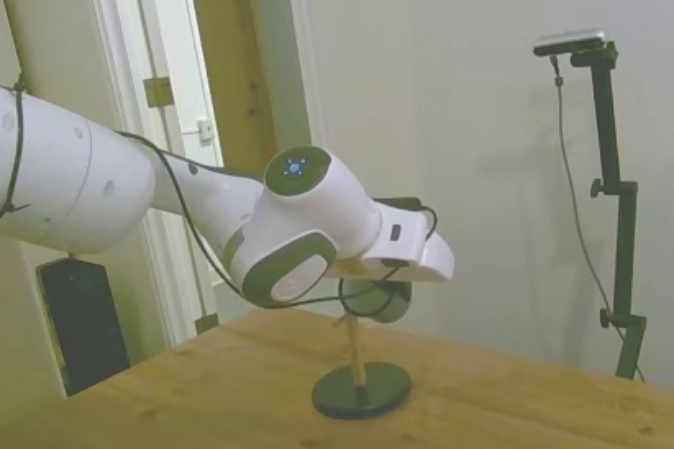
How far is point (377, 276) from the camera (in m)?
0.841
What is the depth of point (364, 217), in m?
0.714
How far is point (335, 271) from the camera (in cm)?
85.5
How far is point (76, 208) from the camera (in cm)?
49.4
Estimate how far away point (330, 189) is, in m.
0.656
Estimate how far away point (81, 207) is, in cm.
49.6
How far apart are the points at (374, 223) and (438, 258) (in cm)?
9.5
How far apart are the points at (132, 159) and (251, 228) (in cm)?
16.9
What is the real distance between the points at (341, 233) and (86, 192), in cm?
28.0
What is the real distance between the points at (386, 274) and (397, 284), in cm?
4.9
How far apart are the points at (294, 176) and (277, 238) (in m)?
0.067
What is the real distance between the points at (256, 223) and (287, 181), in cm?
5.9
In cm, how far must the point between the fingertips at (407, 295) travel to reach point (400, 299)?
1.8
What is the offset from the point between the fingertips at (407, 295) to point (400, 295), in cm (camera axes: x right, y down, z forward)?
-1.1, -0.3, -2.7
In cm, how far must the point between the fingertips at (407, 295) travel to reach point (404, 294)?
3.6
